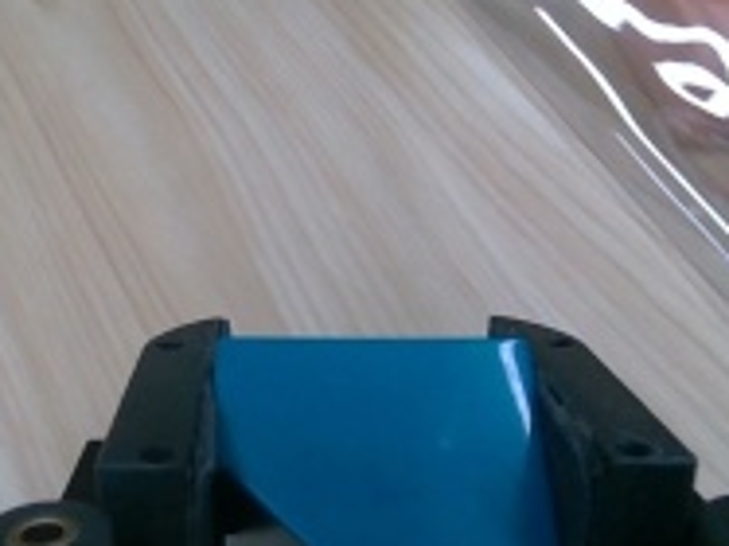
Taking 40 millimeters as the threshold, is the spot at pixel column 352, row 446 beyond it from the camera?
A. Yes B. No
A.

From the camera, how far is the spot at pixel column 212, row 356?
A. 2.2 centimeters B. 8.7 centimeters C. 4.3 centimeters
B.

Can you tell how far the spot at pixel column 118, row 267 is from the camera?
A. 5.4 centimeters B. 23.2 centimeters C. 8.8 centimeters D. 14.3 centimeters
D.

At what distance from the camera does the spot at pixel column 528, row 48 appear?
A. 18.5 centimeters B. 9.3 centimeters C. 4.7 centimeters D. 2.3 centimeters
A.

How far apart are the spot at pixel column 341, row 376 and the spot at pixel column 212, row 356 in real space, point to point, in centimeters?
1.4 centimeters

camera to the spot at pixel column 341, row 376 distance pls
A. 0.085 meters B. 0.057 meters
A.

